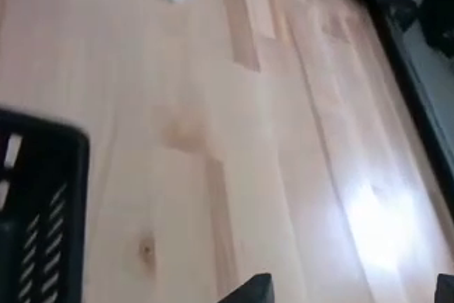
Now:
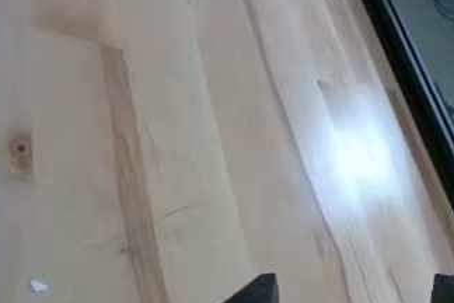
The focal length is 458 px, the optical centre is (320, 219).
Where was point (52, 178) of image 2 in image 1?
[169, 276]
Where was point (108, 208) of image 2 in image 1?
[210, 302]
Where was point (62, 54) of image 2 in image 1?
[177, 167]
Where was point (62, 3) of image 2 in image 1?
[178, 123]
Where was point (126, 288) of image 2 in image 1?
out of view
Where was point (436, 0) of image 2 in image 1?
out of view
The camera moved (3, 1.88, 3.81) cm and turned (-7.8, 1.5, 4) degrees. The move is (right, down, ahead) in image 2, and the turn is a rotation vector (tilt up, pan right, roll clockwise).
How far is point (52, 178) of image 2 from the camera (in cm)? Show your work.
Match in image 1: (169, 276)
Lens distortion: small
Corrected for the turn = (169, 276) rotated by (7.8, -1.5, -4) degrees = (159, 224)
Disparity in x = 159 - 52 = 107 px
Pixels from centre = 159 - 320 = -161 px
Depth = (focal length * move right - pixels from centre * move ahead) / disparity = (458 * 3 - (-161) * 3.81) / 107 = (1374 - (-613.41)) / 107 = 1987.41 / 107 = 18.6 cm
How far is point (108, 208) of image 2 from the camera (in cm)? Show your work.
Match in image 1: (210, 302)
Lens distortion: small
Corrected for the turn = (210, 302) rotated by (7.8, -1.5, -4) degrees = (203, 247)
Disparity in x = 203 - 108 = 95 px
Pixels from centre = 203 - 320 = -117 px
Depth = (focal length * move right - pixels from centre * move ahead) / disparity = (458 * 3 - (-117) * 3.81) / 95 = (1374 - (-445.77)) / 95 = 1819.77 / 95 = 19.2 cm
